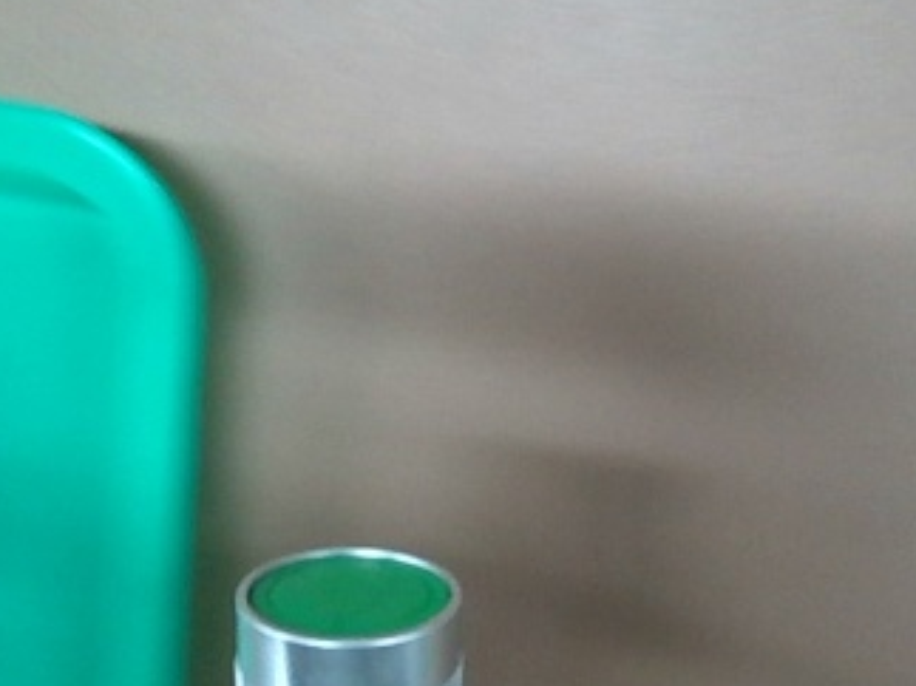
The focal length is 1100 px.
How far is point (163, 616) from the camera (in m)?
0.284
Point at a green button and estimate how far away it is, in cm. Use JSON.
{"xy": [344, 593], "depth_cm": 14.4}
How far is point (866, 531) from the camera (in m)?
0.268
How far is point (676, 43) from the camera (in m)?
0.239
